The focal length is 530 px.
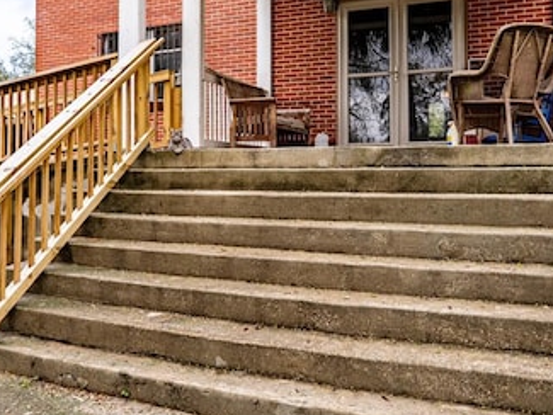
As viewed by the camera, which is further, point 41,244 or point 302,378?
point 41,244

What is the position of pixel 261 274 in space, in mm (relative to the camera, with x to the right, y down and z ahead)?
(-94, 386, 3102)

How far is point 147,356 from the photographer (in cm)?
282

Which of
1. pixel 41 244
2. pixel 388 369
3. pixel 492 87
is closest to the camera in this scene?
pixel 388 369

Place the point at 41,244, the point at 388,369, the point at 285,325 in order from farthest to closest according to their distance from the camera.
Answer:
the point at 41,244
the point at 285,325
the point at 388,369

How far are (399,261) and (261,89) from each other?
446 centimetres

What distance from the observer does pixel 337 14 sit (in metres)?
6.91

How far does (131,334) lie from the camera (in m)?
2.84

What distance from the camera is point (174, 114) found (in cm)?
593

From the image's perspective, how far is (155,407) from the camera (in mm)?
2544

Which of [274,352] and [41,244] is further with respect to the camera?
[41,244]

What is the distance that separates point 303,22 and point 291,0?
0.37 metres

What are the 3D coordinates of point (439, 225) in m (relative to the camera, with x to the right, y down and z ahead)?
(0.96, 0.10, 3.17)

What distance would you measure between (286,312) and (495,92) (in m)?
4.48

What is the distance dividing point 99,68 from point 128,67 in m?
1.99

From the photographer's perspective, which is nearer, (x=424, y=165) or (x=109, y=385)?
(x=109, y=385)

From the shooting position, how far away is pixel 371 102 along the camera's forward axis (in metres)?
6.91

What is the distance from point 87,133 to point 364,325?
250 centimetres

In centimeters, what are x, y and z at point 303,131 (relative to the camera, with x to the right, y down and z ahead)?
(35, -100, 687)

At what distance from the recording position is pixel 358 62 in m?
6.93

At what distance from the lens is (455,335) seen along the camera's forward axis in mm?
2519

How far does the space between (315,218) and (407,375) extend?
133 centimetres

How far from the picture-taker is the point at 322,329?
8.95ft
